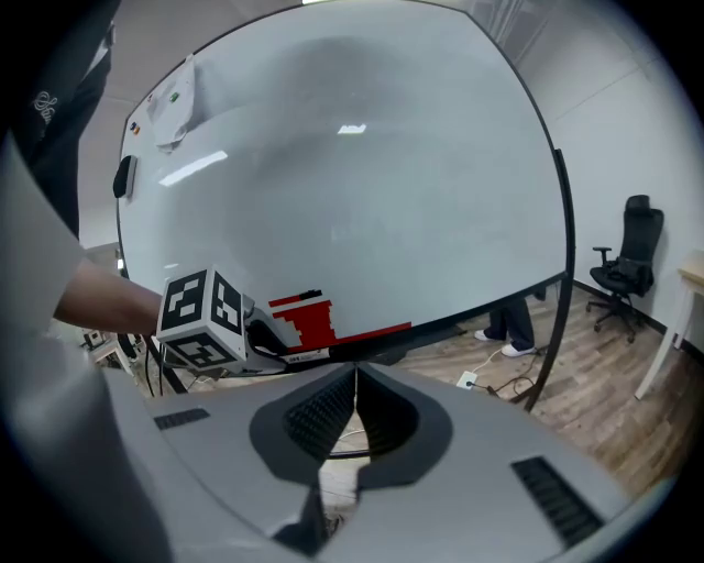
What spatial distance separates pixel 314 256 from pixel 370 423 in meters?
0.219

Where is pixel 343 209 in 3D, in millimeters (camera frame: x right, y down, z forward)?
(-18, -106, 232)

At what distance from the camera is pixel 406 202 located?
23.0 cm

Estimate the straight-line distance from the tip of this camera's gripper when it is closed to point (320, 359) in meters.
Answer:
0.186

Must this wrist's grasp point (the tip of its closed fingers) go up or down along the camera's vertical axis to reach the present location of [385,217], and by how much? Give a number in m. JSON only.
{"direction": "up", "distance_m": 0.149}

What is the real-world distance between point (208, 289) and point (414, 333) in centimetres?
29.6

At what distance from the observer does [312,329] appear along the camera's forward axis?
27.5 cm

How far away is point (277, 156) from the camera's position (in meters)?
0.210

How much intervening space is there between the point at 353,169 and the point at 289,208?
111 mm

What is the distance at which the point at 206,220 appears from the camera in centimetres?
22.8

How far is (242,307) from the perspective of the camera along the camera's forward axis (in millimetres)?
173

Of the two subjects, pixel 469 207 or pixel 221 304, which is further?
pixel 469 207

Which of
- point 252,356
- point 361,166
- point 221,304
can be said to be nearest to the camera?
point 221,304

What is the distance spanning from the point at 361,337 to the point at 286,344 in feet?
0.455

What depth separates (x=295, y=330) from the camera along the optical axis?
0.276 metres

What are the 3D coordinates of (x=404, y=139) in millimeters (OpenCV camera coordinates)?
(75, -222, 206)

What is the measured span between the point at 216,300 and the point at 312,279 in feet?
0.469

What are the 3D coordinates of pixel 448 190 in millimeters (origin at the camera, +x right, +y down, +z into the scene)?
(147, -145, 225)

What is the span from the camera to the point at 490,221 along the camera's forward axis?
235 millimetres

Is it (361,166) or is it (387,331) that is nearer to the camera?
(361,166)

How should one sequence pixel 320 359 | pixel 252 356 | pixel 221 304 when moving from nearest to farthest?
pixel 221 304
pixel 252 356
pixel 320 359

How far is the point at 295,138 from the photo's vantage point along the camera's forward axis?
203 millimetres

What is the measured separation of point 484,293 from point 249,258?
421mm

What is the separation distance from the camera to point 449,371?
108.4cm

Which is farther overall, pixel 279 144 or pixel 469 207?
pixel 469 207

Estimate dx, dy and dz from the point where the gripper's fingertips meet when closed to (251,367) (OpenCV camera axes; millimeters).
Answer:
(-131, 61, 78)

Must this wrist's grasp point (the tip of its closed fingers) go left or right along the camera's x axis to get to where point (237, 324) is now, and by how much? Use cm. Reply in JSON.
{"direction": "left", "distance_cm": 11.9}
